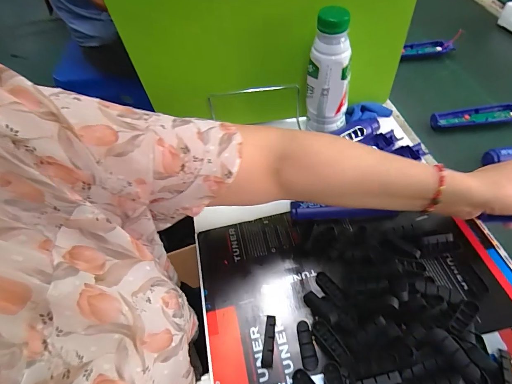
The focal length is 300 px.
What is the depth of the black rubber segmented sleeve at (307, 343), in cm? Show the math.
Endpoints: (301, 320), (312, 372)
Actual size ~ 5.7 cm
Apparent size = sqrt((312 - 301)**2 + (372 - 320)**2) = 53 px
Depth = focal length * actual size / apparent size = 300 * 5.7 / 53 = 32.3 cm
